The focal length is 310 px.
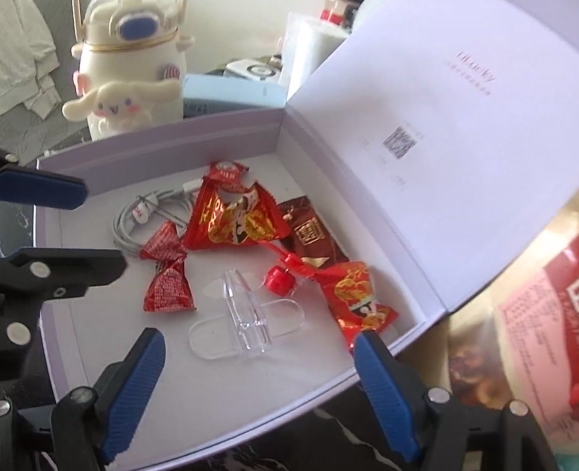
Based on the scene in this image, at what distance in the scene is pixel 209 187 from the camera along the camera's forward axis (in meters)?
0.222

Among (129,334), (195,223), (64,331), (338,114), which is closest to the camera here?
(64,331)

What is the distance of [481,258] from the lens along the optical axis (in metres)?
0.165

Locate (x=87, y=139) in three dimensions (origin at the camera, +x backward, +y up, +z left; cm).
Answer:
(-27.2, 10.9, 21.8)

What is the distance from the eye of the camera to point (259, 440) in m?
0.157

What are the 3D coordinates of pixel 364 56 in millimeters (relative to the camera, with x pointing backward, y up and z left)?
(-223, 151, -67)

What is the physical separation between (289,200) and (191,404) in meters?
0.169

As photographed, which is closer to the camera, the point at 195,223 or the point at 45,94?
the point at 195,223

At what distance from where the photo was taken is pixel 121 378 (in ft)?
0.242

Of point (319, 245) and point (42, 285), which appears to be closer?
point (42, 285)

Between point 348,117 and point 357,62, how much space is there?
5.4 centimetres

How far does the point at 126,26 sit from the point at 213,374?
0.795ft

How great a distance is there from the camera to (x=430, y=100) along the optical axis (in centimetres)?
19.0

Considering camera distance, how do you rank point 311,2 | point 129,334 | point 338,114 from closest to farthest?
point 129,334, point 338,114, point 311,2

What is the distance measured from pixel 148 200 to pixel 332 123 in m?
0.160

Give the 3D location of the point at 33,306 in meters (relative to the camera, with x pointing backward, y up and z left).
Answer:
(-0.066, -0.021, 0.077)

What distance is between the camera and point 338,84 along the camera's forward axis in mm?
237

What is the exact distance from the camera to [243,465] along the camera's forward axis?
0.145 meters

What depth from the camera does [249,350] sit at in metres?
0.186

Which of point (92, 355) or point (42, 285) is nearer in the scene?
point (42, 285)

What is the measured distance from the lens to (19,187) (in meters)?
0.098

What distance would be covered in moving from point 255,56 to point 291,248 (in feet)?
1.463

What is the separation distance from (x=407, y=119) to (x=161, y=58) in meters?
0.192
